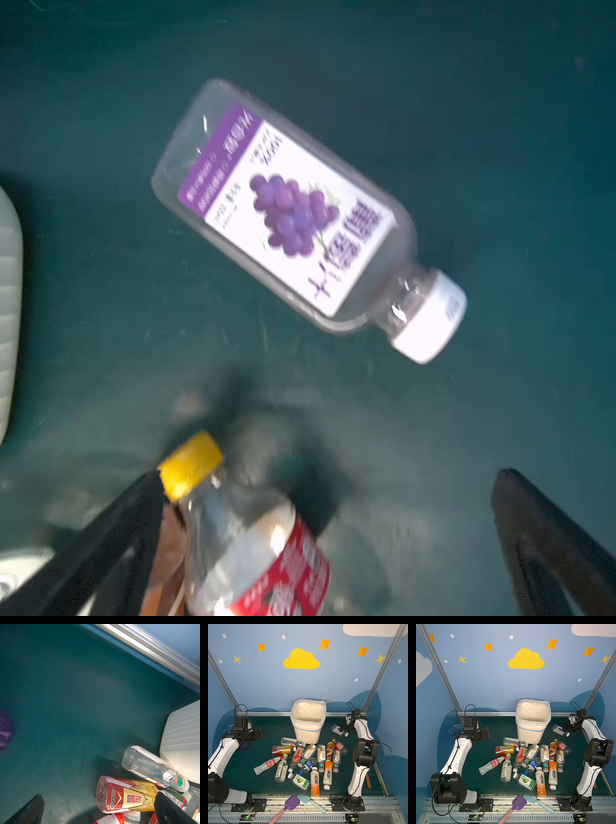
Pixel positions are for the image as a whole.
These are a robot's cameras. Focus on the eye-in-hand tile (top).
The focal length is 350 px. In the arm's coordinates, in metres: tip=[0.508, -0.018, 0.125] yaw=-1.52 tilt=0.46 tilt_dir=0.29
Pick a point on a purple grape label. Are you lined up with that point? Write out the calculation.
Purple grape label: at (294, 218)
Going straight down, the gripper lands at: (340, 381)
Gap right in the picture ≈ -0.019 m
Gap up in the picture ≈ 0.081 m
Picture right, in the arm's axes = (cos(yaw), sin(yaw)) = (cos(-1.52), sin(-1.52)) = (0.051, -0.999)
Picture up, in the arm's axes = (-sin(yaw), cos(yaw)) = (0.999, 0.051)
Move = gap right × picture right + gap up × picture up = -0.019 × (0.051, -0.999) + 0.081 × (0.999, 0.051) = (0.080, 0.023) m
Target = tip + move = (0.508, -0.018) + (0.080, 0.023) = (0.588, 0.005) m
Distance to move = √(0.080² + 0.023²) = 0.083 m
Lined up (within 0.02 m)? 0.083 ≥ 0.02, so no
